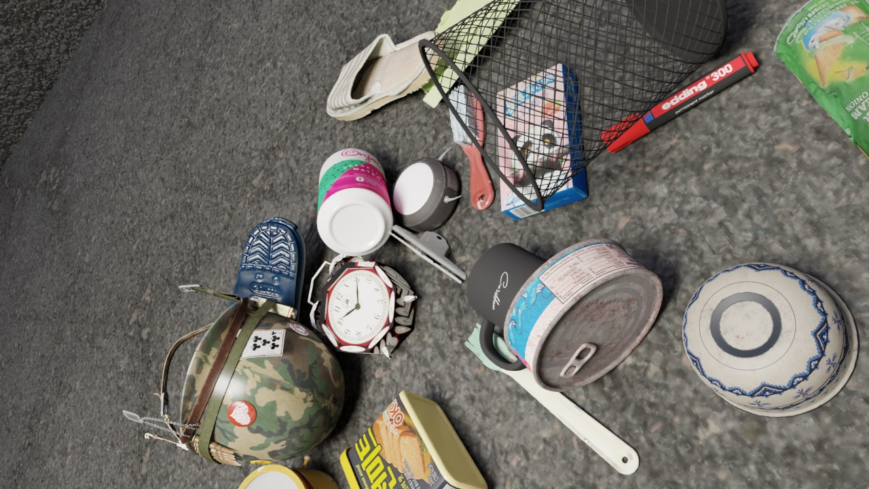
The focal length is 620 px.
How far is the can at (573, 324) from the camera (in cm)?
51.8
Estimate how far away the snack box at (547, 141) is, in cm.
67.1
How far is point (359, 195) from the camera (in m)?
0.742
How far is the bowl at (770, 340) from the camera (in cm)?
45.8
